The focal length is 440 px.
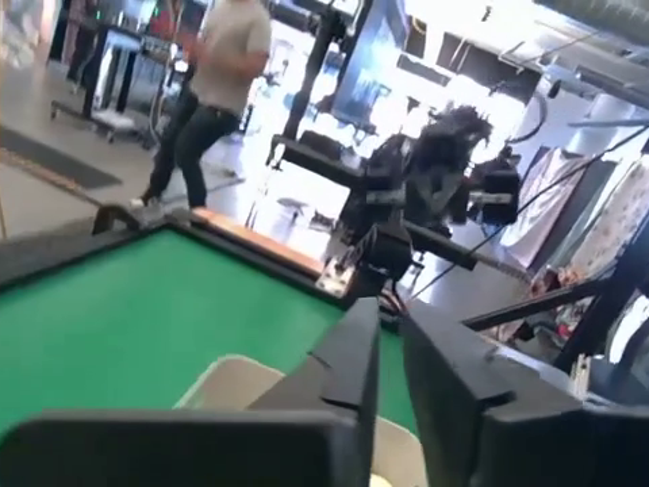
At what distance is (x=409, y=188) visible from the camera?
521mm

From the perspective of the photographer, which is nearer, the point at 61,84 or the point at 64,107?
the point at 64,107

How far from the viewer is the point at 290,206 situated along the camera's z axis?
13.600 feet

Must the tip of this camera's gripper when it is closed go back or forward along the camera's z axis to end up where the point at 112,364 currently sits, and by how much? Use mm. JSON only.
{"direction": "forward", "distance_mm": 339}

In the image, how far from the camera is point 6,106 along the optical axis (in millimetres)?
4192

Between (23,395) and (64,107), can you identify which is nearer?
(23,395)

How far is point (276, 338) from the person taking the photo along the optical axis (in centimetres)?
60.0

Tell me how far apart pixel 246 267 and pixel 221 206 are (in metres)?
2.93

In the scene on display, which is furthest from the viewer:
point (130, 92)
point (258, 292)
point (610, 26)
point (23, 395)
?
point (130, 92)

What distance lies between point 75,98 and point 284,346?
540.7cm

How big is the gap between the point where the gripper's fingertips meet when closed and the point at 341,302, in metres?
0.66

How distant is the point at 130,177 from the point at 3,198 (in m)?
1.14

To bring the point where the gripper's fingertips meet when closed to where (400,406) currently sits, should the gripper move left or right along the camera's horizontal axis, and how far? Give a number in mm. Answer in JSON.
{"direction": "right", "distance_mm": 83}

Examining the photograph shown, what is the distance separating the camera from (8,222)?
93.83 inches

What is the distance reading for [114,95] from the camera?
189.58 inches

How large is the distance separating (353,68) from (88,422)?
1488 mm

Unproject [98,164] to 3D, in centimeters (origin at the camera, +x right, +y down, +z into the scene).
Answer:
(-186.2, -65.1, 370.3)

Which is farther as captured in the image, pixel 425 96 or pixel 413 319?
pixel 425 96

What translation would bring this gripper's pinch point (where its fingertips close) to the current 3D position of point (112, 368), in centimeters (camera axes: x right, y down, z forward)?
(-22.5, 10.4, 33.3)

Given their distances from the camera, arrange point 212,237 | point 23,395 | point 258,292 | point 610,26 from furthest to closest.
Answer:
point 610,26, point 212,237, point 258,292, point 23,395

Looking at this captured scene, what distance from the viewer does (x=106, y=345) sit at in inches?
18.44

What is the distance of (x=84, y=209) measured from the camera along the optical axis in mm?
2871

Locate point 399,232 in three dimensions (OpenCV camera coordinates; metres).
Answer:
(0.127, -0.019, 0.734)

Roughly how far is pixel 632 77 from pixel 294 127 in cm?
421.0

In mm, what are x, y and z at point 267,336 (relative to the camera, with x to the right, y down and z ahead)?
(-77, 125, 595)

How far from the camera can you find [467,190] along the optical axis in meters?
0.50

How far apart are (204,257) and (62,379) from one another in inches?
13.92
